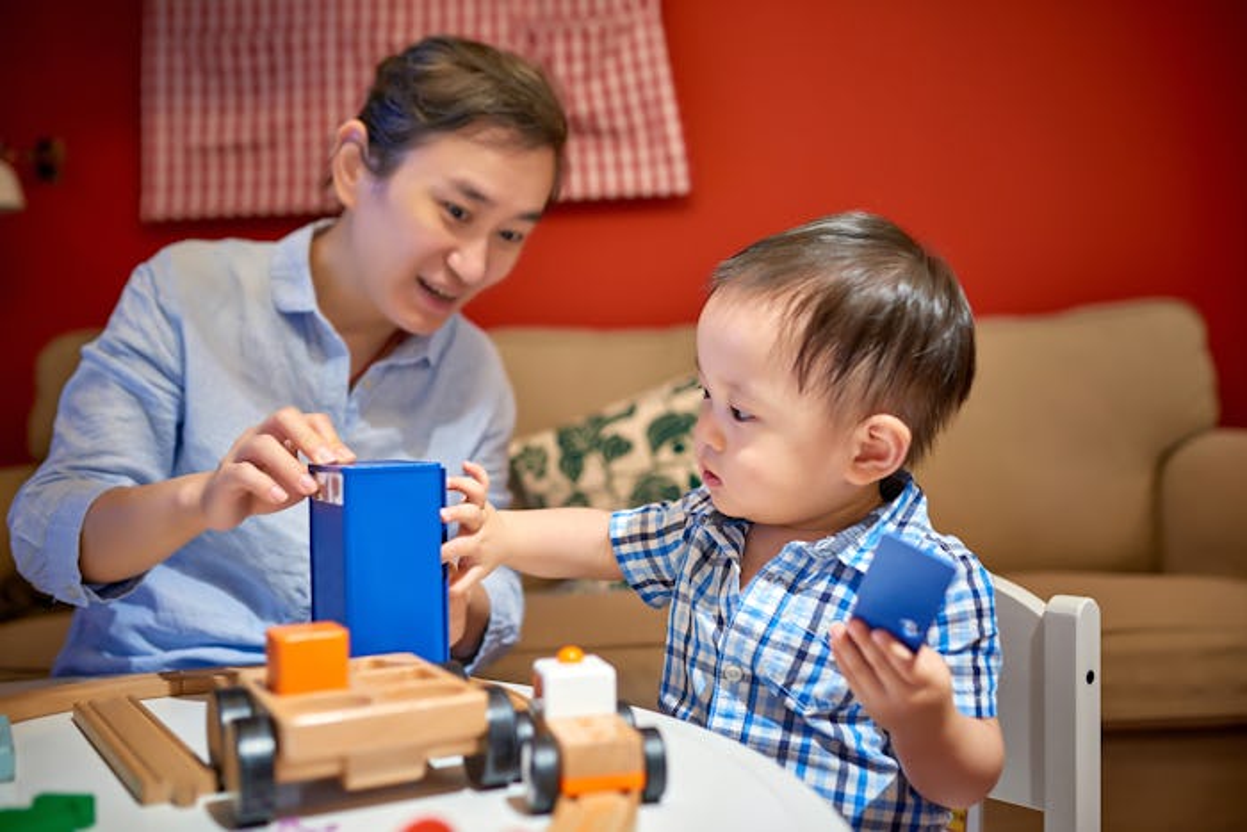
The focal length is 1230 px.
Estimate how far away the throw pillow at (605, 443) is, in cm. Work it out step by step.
Endpoints: (509, 486), (697, 415)
True size: about 37.3 cm
Size in the image = sqrt((697 - 509)^2 + (486 - 415)^2) = 201 px
Depth = focal length * true size / size in the image = 1230 * 37.3 / 201 = 228.3 cm
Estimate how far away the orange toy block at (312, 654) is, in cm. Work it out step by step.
Endpoints: (266, 658), (349, 658)
True size: about 4.9 cm
Size in the image = 349 - 266 = 83 px
Depth = focal length * true size / size in the image = 1230 * 4.9 / 83 = 72.6 cm
